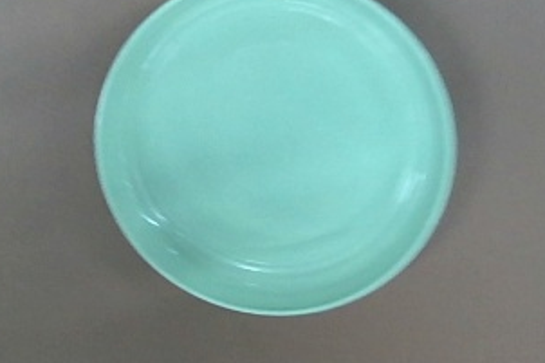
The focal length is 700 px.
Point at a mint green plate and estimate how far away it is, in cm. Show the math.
Position in the image: (277, 120)
Edges: (96, 142), (455, 142)
Apparent size = 455 − 96 = 359 px
Real size ≈ 19.9 cm
Depth = focal length × real size / apparent size = 700 × 19.9 / 359 = 38.8 cm
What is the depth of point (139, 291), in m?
0.44
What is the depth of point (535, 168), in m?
0.41
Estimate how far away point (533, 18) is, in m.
0.38
